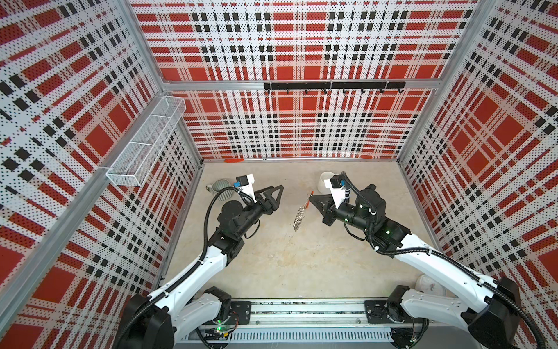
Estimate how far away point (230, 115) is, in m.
1.068
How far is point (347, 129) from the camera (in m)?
1.151
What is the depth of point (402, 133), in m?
1.151
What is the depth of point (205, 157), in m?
1.283
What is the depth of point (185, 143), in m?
1.136
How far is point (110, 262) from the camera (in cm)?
66.5
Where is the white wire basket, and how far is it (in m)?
(128, 170), 0.690 m
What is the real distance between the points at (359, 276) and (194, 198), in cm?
85.1
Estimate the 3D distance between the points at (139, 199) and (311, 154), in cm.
87.9
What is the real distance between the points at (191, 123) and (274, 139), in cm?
43.5
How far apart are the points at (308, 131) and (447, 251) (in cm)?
85.3
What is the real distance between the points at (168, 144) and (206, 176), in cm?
25.9
